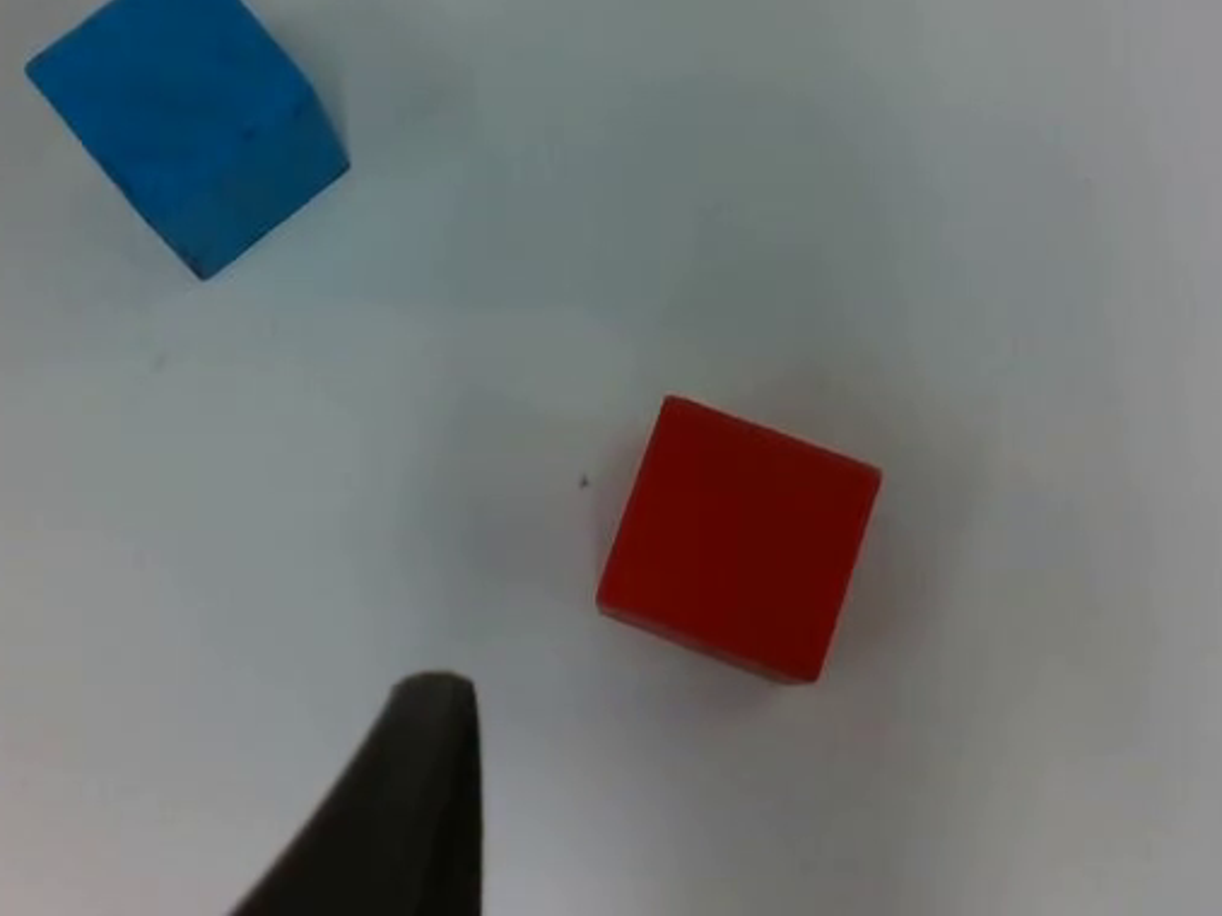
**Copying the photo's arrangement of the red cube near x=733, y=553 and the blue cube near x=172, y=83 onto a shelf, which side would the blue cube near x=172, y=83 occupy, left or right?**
left

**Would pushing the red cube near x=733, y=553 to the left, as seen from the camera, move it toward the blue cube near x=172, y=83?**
yes

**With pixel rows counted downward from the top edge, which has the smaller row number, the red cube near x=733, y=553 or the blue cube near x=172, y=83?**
the blue cube

